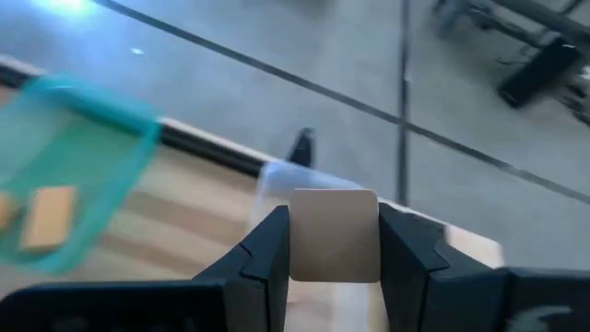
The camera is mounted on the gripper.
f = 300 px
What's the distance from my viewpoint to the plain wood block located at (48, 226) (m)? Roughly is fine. That's 0.29 m.
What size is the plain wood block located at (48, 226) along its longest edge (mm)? Probably 64 mm.
